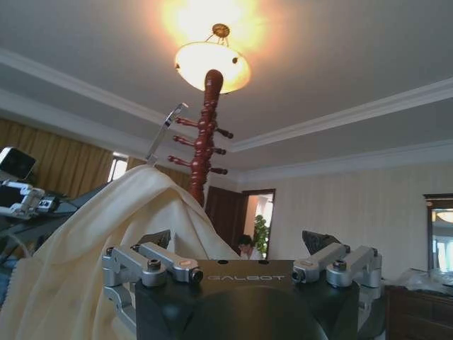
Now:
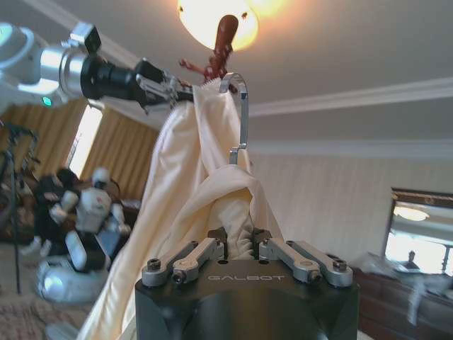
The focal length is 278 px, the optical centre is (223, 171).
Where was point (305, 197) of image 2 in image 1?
[334, 216]
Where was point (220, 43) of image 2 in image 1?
[209, 96]
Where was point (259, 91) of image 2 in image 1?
[268, 120]
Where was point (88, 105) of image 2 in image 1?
[114, 159]
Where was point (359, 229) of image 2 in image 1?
[397, 243]
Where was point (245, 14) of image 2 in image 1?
[235, 59]
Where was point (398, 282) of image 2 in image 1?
[452, 299]
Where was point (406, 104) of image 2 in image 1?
[417, 109]
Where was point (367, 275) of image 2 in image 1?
[414, 293]
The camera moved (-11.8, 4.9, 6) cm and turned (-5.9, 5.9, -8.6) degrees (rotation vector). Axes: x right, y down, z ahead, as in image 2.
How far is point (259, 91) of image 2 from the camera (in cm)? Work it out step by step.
Same point in image 1: (268, 120)
Lens distortion: small
With the camera's turn undone = (268, 120) rotated by (5.9, -5.9, 8.6) degrees = (249, 96)
Parallax in x = 249 - 259 = -10 px
Pixels from centre = 249 - 223 = 26 px
Depth = (focal length * move right - pixels from centre * move ahead) / parallax = (278 * (-11.8) - 26 * 6) / (-10) = (-3280.4 - 156) / (-10) = -3436.4 / (-10) = 343.6 cm
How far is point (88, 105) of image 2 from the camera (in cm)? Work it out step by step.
Same point in image 1: (114, 159)
Lens distortion: small
With the camera's turn undone = (114, 159) rotated by (5.9, -5.9, 8.6) degrees = (83, 109)
Parallax in x = 83 - 88 = -5 px, too small to triangulate
Depth: about 476.7 cm
